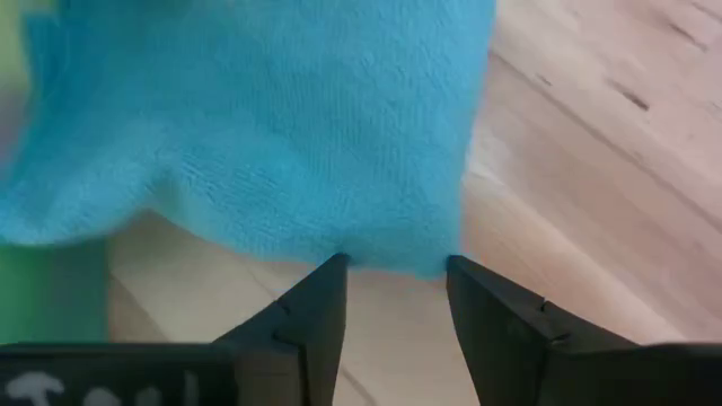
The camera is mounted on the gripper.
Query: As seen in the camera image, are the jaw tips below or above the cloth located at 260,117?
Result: Below.
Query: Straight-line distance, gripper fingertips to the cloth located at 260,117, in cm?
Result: 6.5 centimeters.
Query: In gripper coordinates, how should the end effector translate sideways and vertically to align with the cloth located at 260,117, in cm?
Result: 4.4 centimeters to the left, then 4.0 centimeters up.
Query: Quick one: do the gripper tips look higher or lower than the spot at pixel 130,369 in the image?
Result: Higher.
